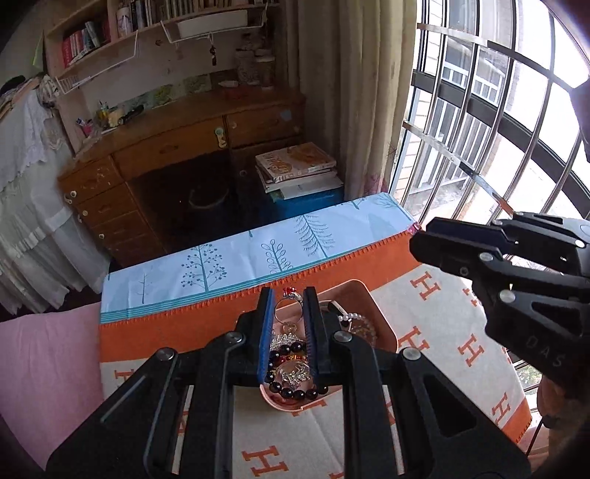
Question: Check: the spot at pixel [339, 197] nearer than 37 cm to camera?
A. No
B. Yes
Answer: A. No

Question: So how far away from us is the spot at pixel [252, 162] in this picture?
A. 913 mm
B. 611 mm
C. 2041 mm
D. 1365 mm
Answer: A. 913 mm

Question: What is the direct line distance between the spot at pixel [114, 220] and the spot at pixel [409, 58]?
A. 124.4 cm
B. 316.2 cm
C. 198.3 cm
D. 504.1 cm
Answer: A. 124.4 cm

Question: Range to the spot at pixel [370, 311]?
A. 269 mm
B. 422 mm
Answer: A. 269 mm

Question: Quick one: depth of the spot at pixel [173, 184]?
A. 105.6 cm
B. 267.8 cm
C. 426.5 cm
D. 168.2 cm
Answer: A. 105.6 cm

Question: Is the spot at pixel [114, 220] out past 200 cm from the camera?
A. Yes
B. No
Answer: B. No

